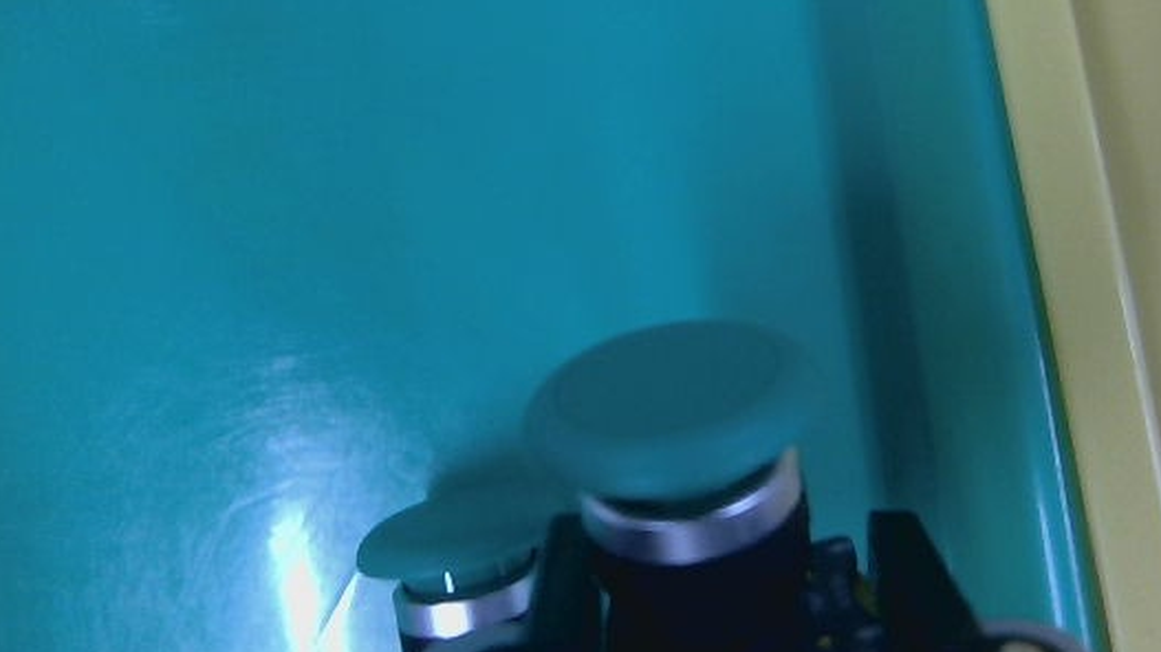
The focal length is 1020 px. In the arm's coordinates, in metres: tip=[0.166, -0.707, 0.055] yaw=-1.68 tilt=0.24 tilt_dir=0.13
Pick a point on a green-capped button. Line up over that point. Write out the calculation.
Green-capped button: at (668, 413)
Going straight down, the gripper lands at: (732, 573)
Gap right in the picture ~ -0.008 m
Gap up in the picture ~ 0.026 m
Picture right, in the arm's axes = (cos(yaw), sin(yaw)) = (cos(-1.68), sin(-1.68)) = (-0.109, -0.994)
Picture up, in the arm's axes = (-sin(yaw), cos(yaw)) = (0.994, -0.109)
Move = gap right * picture right + gap up * picture up = -0.008 * (-0.109, -0.994) + 0.026 * (0.994, -0.109) = (0.027, 0.005) m
Target = tip + move = (0.166, -0.707) + (0.027, 0.005) = (0.193, -0.702) m
Distance to move = sqrt(0.027**2 + 0.005**2) = 0.027 m
Lined up to begin with (within 0.02 m)? 0.027 >= 0.02, so no
